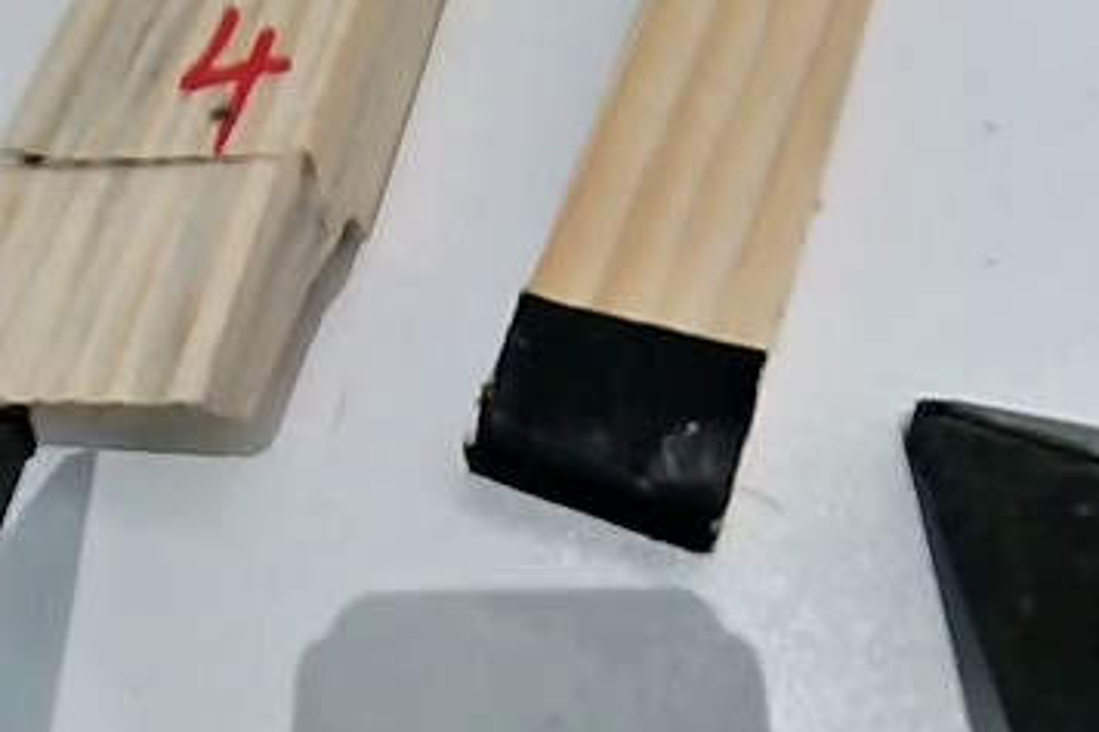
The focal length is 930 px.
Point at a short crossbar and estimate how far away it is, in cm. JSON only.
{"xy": [745, 103], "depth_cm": 10.6}
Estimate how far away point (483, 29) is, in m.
0.14
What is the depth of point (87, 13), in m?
0.12
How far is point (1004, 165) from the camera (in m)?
0.11
